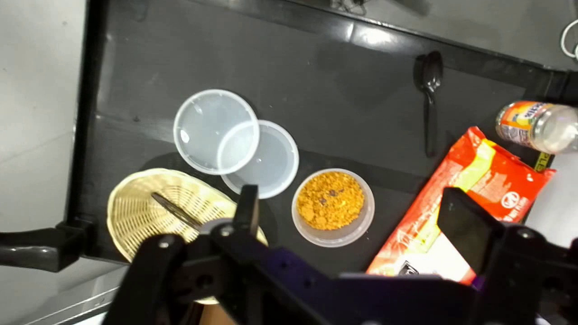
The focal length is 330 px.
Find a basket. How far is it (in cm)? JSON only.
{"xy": [135, 216], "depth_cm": 47.8}
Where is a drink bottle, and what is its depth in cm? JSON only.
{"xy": [528, 124], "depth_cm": 43.2}
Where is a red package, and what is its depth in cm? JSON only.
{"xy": [420, 225], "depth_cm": 48.5}
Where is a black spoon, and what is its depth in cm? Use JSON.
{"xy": [431, 99], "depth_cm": 47.4}
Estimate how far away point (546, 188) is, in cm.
52.5
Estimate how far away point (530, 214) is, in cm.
54.2
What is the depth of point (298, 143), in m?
0.488
